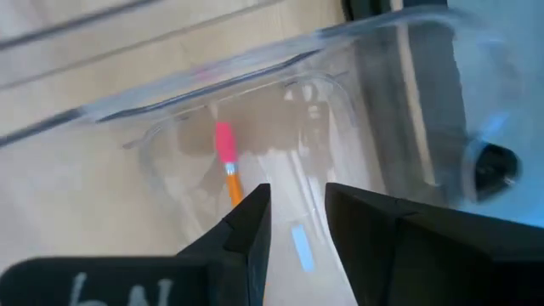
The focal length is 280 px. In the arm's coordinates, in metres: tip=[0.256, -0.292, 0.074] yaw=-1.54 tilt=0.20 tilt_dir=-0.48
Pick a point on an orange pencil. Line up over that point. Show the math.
Orange pencil: pixel (225, 143)
Spot straight below the gripper: (275, 158)
Offset right in the picture ~ -0.032 m
Offset up in the picture ~ 0.011 m
Picture right, in the arm's axes = (cos(yaw), sin(yaw)) = (cos(-1.54), sin(-1.54)) = (0.031, -1.000)
Picture up, in the arm's axes = (-sin(yaw), cos(yaw)) = (1.000, 0.031)
Move = offset right * picture right + offset up * picture up = -0.032 * (0.031, -1.000) + 0.011 * (1.000, 0.031) = (0.010, 0.032) m
New position = tip + move = (0.256, -0.292) + (0.010, 0.032) = (0.266, -0.260) m
Distance to move = sqrt(0.010**2 + 0.032**2) = 0.034 m
Already lined up (within 0.02 m)? 0.034 >= 0.02, so no
